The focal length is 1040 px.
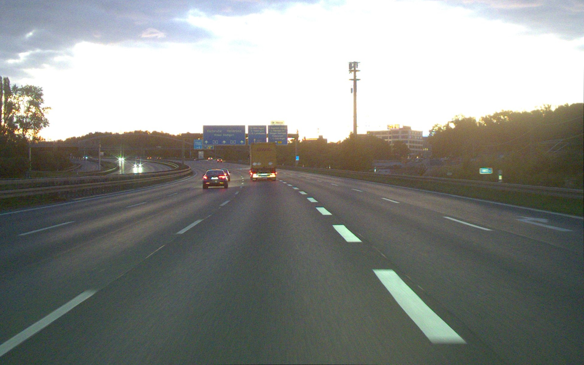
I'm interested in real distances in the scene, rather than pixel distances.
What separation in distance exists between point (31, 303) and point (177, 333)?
292cm

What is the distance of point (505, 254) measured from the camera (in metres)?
18.4

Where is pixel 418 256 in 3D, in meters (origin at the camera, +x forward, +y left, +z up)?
(17.99, -2.21, -1.34)

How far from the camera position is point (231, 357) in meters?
8.54

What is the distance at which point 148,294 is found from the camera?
1278cm

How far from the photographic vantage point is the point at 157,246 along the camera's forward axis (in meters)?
20.6

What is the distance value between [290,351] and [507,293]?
15.7 feet

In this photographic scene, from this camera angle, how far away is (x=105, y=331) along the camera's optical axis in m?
9.93

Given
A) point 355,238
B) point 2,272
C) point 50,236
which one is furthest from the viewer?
point 50,236

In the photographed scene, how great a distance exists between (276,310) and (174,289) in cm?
234

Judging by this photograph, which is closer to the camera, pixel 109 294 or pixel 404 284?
pixel 109 294

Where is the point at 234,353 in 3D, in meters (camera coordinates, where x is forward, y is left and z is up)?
(8.64, 0.46, -1.44)

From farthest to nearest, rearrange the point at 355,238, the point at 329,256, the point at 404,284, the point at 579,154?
the point at 579,154, the point at 355,238, the point at 329,256, the point at 404,284

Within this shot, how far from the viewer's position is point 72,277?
14.8m

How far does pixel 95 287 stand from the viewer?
13.6 metres

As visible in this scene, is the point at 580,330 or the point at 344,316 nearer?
the point at 580,330

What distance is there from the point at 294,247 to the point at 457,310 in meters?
9.18

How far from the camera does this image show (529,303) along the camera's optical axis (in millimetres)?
11963

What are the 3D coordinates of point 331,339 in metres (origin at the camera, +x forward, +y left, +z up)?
(9.44, -0.37, -1.45)

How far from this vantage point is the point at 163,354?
8769mm

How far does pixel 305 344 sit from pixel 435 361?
4.35 ft

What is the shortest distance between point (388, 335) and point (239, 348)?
4.82 feet

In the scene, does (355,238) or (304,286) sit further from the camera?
(355,238)
